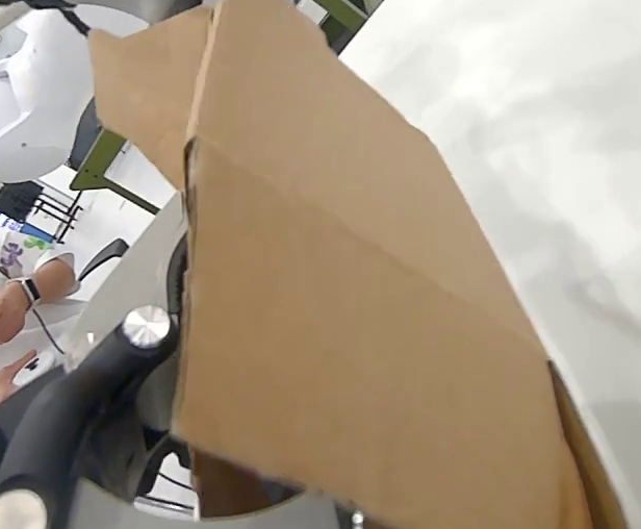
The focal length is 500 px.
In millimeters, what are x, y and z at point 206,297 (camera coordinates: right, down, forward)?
(-15, 4, 66)

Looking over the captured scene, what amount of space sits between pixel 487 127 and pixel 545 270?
0.11 meters

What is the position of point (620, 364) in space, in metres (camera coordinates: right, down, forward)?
(0.112, 0.036, 0.209)

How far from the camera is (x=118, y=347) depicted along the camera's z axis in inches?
3.07

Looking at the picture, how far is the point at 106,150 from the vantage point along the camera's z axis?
963 millimetres

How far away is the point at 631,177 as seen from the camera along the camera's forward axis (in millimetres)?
232

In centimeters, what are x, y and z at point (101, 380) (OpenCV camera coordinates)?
(-3.4, 1.8, 7.5)

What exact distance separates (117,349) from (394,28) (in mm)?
481

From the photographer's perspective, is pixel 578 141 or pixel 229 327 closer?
pixel 229 327

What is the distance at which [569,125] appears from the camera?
270 millimetres

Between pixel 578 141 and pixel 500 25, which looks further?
pixel 500 25

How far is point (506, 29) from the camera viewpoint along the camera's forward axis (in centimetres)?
34.0

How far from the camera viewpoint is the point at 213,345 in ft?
0.21

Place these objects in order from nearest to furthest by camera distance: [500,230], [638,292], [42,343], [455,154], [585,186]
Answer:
[638,292]
[585,186]
[500,230]
[455,154]
[42,343]

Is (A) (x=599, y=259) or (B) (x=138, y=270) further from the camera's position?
(A) (x=599, y=259)

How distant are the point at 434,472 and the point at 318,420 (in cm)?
1.9

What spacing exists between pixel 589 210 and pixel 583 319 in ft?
0.17

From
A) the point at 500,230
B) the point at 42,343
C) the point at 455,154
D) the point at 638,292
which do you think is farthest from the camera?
the point at 42,343

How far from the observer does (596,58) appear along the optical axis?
26.9 centimetres

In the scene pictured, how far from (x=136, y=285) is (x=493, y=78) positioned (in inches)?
12.24

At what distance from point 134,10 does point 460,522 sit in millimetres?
209

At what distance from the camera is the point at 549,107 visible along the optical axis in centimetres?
28.5

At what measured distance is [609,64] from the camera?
0.26 m
